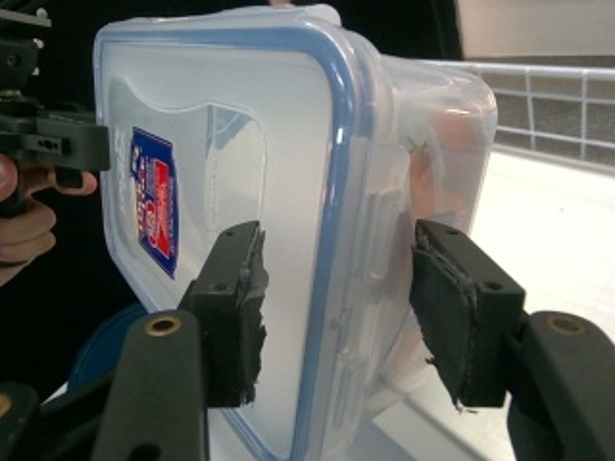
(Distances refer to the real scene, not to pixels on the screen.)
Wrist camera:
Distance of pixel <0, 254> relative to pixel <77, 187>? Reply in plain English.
The distance from pixel <77, 187> to pixel <0, 254> is 2.8 inches.
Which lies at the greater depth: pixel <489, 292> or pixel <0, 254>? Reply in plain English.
Given pixel <489, 292> and pixel <0, 254>, the farther one from the lens is pixel <0, 254>.
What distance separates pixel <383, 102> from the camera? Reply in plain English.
Relative to the camera, pixel <383, 102> sits at a depth of 3.1 inches.
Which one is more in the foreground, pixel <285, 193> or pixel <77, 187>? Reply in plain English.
Between pixel <285, 193> and pixel <77, 187>, the one closer to the camera is pixel <285, 193>.
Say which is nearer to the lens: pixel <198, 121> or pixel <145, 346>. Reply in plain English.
Of the two, pixel <198, 121> and pixel <145, 346>, the one nearest the camera is pixel <145, 346>.
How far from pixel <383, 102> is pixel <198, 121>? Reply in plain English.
The real-world distance between pixel <198, 121> and pixel <383, 102> is approximately 3.7 inches.
